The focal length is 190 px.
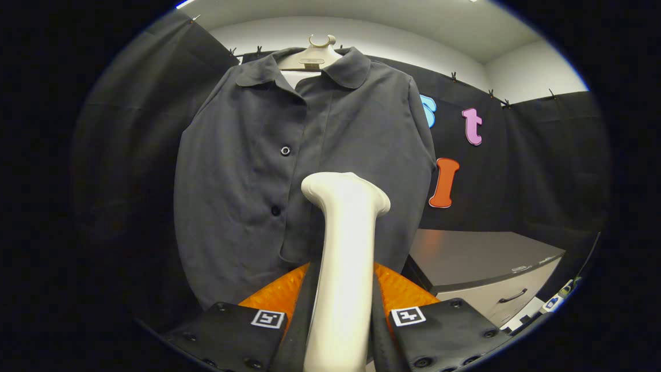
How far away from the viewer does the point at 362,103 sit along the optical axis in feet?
0.940

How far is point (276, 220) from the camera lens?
0.272 meters

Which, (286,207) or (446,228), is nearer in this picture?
(286,207)

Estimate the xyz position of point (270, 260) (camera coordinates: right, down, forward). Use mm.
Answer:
(-94, 132, 262)

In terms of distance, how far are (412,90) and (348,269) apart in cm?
36.1

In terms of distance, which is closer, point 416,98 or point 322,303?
point 322,303

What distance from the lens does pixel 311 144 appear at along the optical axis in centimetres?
28.1

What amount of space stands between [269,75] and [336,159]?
8.79 inches

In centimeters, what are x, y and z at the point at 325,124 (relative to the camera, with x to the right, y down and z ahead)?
(-0.9, -11.1, 28.3)

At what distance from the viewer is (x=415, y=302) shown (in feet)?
0.246

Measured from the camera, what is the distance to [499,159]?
0.901 m

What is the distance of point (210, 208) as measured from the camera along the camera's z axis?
271mm

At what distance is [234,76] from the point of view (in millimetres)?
301

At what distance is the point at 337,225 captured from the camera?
13.3cm

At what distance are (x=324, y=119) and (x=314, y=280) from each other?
26.0cm

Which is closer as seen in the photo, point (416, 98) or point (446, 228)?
point (416, 98)

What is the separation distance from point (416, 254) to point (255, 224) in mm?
287
